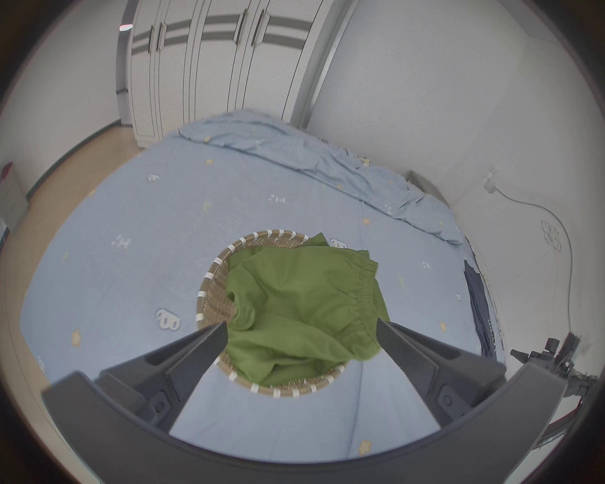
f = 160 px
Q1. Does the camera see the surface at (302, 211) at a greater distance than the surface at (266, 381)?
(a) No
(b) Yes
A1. b

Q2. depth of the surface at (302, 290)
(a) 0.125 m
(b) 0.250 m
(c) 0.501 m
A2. b

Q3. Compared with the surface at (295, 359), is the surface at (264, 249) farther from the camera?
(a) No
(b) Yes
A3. b

